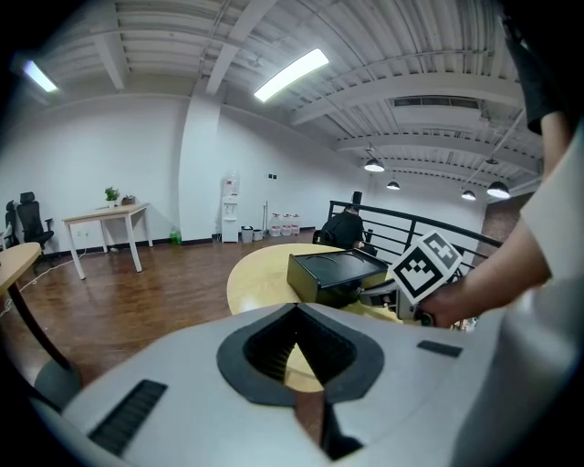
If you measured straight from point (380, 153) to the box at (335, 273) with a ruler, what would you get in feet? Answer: About 17.2 ft, straight-line.
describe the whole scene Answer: A wide-angle gripper camera looks across a room with white walls, a brown wood-look floor and a white beamed ceiling with lights. A dark box sits on a round yellow table, and an arm comes in from the right near a cube with black-and-white markers. Further back there's a desk with a plant, a white water dispenser, a person in dark clothes and a black railing.
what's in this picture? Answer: A fisheye view from a gripper in an office-like room, with a dark box on a round yellow table and a person's arm reaching in from the right beside a marker cube.
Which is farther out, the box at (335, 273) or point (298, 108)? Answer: Point (298, 108) is the more distant one.
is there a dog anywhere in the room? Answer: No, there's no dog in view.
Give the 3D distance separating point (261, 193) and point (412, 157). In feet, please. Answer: My estimate is 15.8 ft.
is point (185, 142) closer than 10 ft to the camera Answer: Yes
